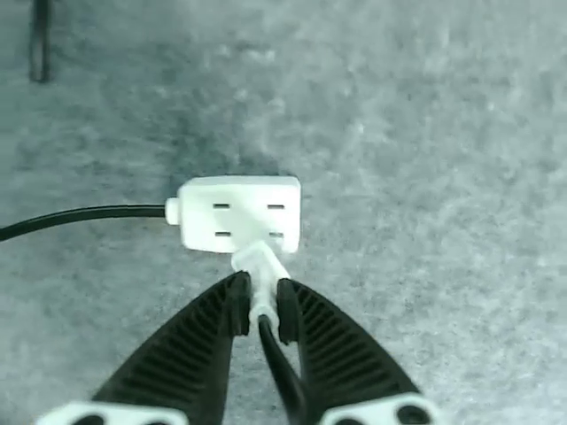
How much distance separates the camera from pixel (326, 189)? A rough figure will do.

17 cm

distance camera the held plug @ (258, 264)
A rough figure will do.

15 cm

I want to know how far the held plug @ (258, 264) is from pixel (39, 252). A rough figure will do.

12 cm

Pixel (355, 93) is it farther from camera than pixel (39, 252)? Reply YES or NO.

NO

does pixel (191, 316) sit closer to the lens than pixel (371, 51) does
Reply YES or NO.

YES

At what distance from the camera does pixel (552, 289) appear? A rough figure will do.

18 cm

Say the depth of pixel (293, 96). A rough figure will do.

16 cm

